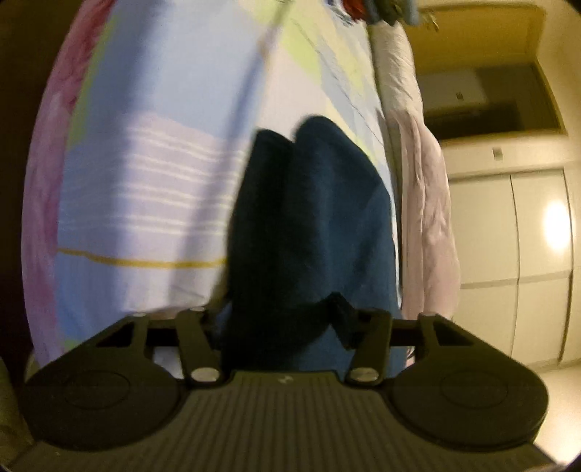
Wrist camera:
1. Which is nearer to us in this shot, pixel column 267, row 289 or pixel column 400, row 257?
Pixel column 267, row 289.
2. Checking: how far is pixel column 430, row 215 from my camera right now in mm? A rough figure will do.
750 mm.
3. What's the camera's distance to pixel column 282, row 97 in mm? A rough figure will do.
219 mm.
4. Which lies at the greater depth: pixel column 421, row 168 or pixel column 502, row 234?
Pixel column 502, row 234.
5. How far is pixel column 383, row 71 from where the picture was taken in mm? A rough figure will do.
789 mm.
